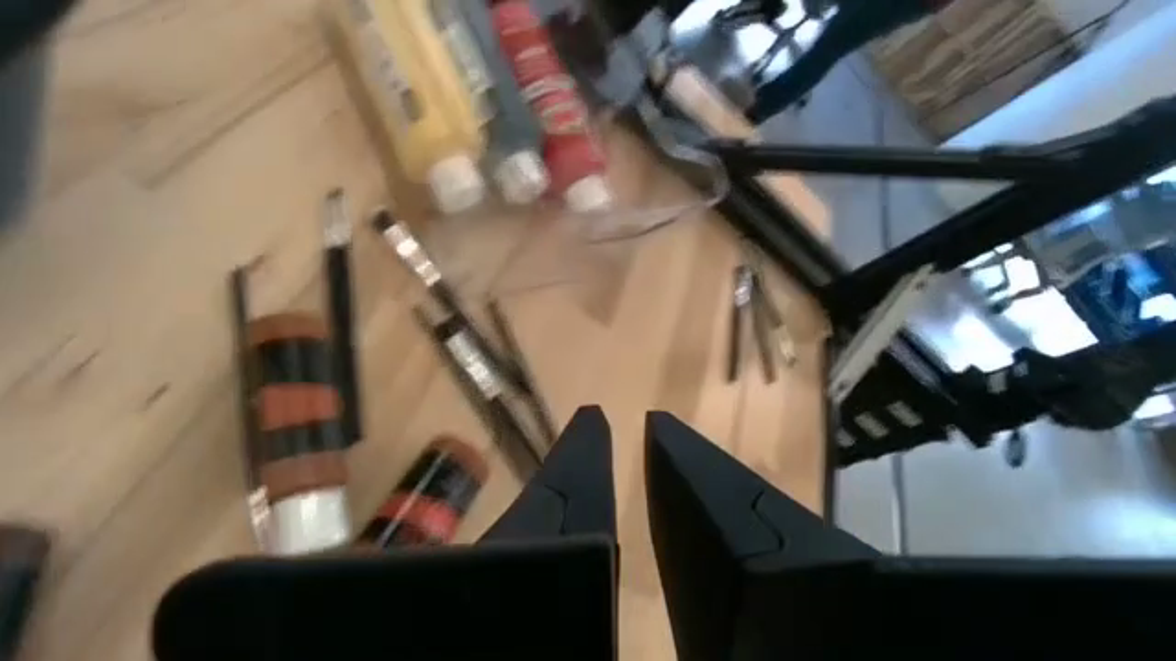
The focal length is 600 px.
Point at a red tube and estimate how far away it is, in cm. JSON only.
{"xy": [574, 155], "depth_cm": 39.9}
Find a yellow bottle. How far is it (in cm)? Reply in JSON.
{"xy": [394, 43], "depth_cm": 34.8}
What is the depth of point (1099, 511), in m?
3.436
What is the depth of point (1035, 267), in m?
3.768
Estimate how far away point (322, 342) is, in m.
0.260
